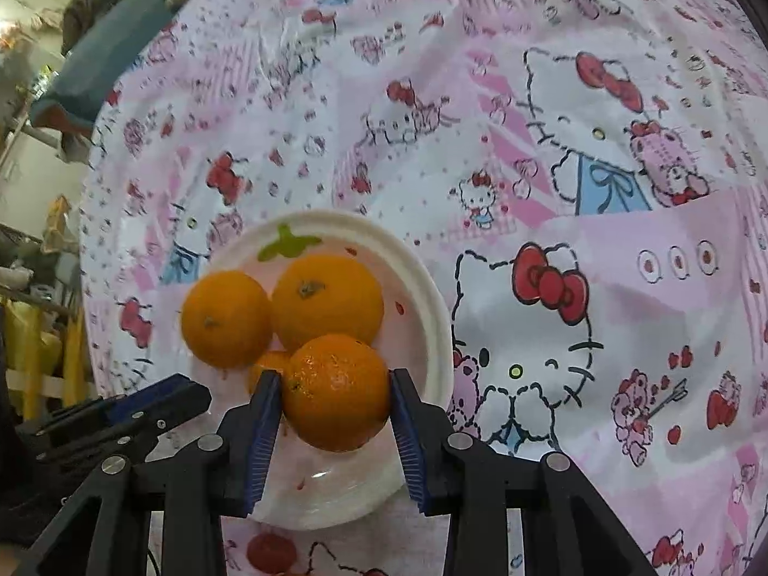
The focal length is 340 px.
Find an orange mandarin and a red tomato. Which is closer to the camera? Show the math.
Orange mandarin: pixel (338, 392), depth ~ 10.4 cm
Red tomato: pixel (271, 553), depth ~ 16.6 cm
Compare the depths: 10.4 < 16.6
Closer to the camera: orange mandarin
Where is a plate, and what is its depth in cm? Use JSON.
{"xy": [430, 308], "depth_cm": 16.7}
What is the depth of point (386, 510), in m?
0.157
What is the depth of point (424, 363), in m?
0.167
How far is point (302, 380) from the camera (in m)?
0.109
